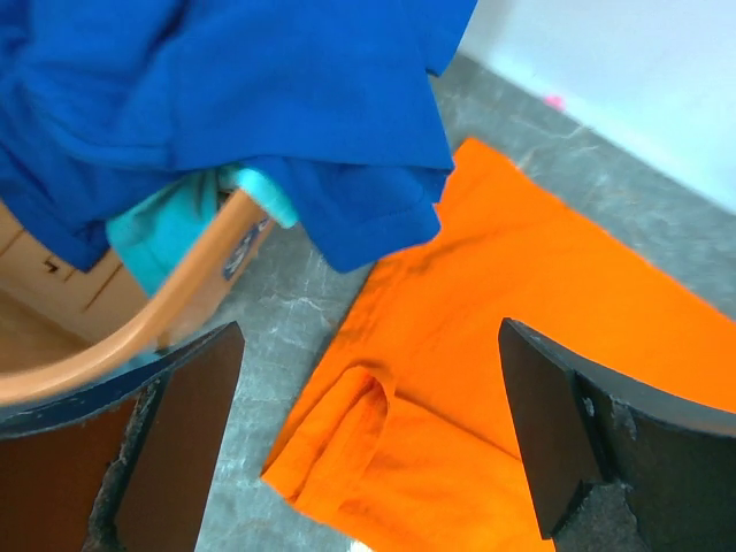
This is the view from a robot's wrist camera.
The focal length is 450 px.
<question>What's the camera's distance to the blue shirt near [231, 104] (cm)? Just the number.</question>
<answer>18.1</answer>
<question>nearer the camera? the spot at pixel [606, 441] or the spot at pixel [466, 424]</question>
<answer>spot at pixel [606, 441]</answer>
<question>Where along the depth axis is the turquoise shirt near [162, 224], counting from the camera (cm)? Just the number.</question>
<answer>29.1</answer>
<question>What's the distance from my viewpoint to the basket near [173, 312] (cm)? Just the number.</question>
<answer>17.6</answer>
